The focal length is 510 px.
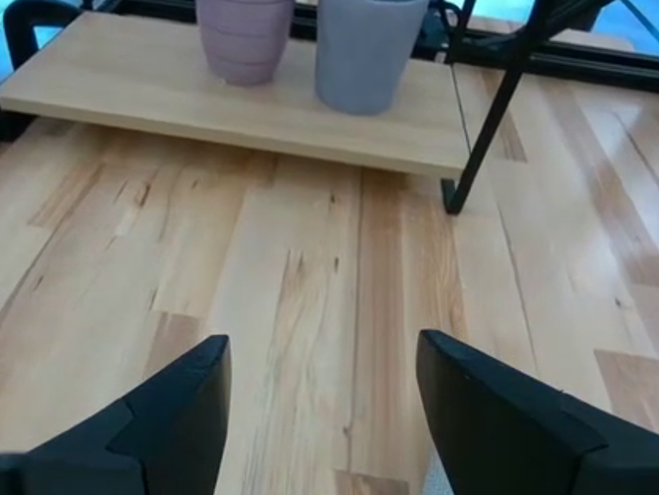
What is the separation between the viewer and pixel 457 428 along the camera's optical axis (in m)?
0.088

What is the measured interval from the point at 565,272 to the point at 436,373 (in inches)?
14.35

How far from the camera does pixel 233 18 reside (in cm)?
40.2

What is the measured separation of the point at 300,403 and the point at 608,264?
0.956 ft

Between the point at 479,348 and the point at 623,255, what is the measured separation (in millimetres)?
185

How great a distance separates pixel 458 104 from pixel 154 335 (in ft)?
1.164

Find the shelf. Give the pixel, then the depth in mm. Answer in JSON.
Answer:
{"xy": [239, 109], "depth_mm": 436}

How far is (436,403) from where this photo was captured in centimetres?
9.7

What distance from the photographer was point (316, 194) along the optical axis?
44.3 cm

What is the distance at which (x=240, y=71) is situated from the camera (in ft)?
1.460

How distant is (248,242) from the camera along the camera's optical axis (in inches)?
15.23

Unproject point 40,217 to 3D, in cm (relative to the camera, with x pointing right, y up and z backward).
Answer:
(-22.1, 2.3, -36.7)

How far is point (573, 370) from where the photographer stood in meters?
0.351

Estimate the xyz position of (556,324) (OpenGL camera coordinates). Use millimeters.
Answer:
(160, -55, -379)

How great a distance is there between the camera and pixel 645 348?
14.87 inches

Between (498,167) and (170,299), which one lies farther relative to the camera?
(498,167)

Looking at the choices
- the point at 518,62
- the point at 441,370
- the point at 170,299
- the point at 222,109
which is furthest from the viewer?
the point at 222,109

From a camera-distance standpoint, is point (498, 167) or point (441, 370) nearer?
point (441, 370)
